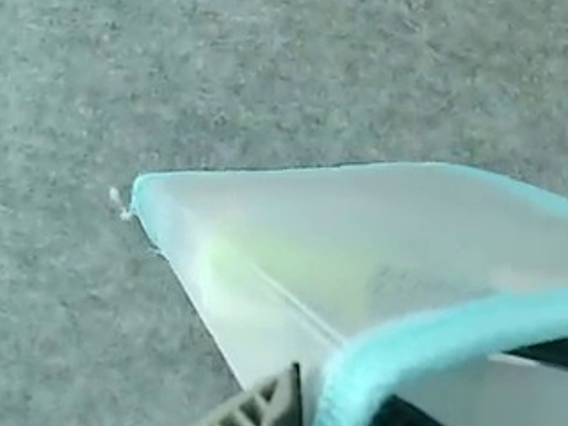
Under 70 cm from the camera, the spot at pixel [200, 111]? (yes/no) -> Yes.
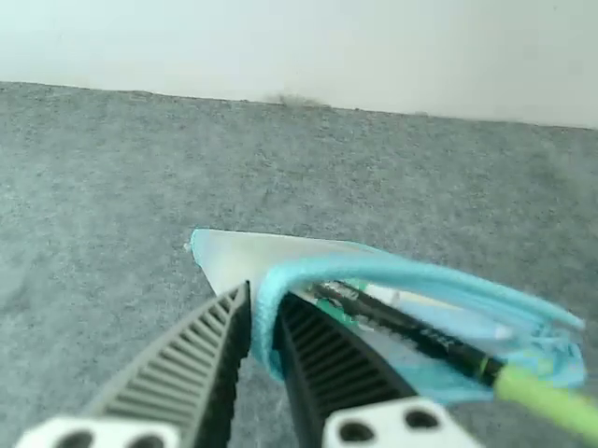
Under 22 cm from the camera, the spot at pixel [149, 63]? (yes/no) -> No.
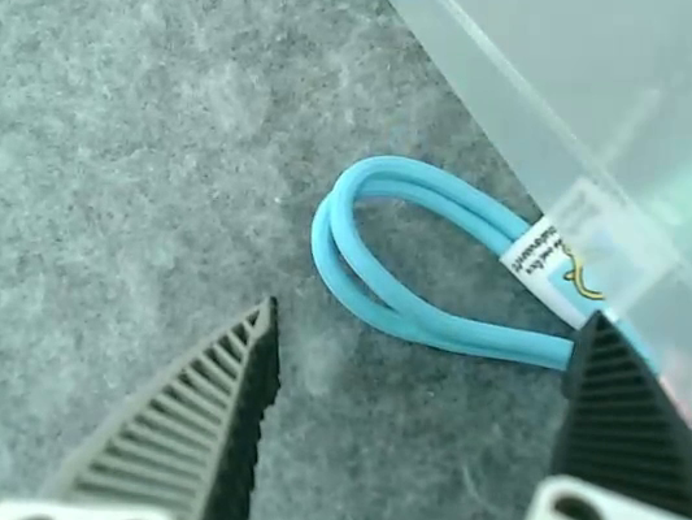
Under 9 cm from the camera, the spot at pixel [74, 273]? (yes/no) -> No.
